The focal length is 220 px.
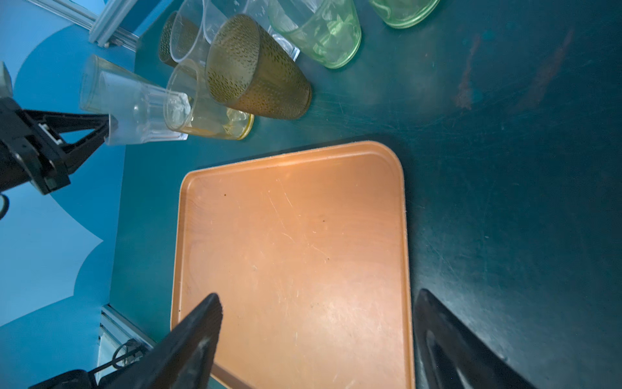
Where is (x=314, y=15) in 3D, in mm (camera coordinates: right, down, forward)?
(2, -125, 180)

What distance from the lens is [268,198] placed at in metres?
0.284

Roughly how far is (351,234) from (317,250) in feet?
0.145

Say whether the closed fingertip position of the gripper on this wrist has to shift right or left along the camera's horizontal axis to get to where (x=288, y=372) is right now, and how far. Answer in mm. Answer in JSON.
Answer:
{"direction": "left", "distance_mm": 25}

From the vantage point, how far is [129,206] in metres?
0.562

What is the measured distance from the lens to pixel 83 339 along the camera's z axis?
1.853 feet

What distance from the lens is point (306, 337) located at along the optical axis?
0.760ft

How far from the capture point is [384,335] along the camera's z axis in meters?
0.191

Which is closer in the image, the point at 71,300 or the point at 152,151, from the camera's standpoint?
the point at 152,151

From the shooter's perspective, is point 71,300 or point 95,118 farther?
point 71,300

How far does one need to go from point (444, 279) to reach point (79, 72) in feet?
2.951

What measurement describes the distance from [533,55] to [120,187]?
838 millimetres

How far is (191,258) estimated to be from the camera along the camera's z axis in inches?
14.48

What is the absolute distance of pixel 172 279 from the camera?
0.405 metres

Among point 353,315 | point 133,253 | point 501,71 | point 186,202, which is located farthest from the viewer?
point 133,253

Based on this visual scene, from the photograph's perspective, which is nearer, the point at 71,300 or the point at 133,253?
the point at 133,253

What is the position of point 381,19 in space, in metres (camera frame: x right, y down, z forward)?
(0.072, -0.156, 0.229)

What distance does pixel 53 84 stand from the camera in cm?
54.5

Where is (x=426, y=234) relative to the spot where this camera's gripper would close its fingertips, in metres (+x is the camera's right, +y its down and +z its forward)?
(0.097, -0.007, 0.089)

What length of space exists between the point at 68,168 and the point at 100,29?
0.539m

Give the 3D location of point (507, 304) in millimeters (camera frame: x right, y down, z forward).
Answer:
(135, 82, 152)

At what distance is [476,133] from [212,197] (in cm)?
34.7

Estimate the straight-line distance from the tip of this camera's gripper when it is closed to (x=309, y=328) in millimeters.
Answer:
168

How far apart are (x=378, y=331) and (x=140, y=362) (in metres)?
0.187

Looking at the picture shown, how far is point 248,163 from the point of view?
303mm

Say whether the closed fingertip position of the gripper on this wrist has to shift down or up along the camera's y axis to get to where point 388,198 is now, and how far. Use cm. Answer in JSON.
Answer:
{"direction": "up", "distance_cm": 3.3}

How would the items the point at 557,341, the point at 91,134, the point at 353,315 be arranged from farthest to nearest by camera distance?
the point at 91,134
the point at 353,315
the point at 557,341
